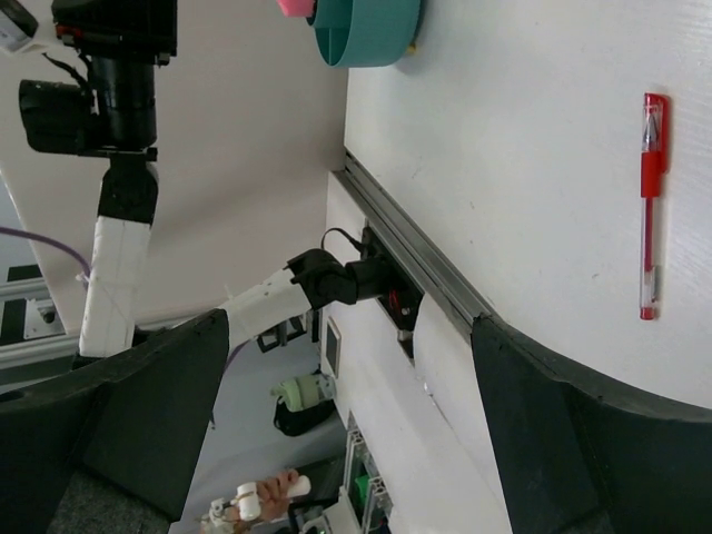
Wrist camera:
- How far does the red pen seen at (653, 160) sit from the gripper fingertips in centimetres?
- The Euclidean distance from the gripper fingertips to the red pen is 24.2 centimeters.
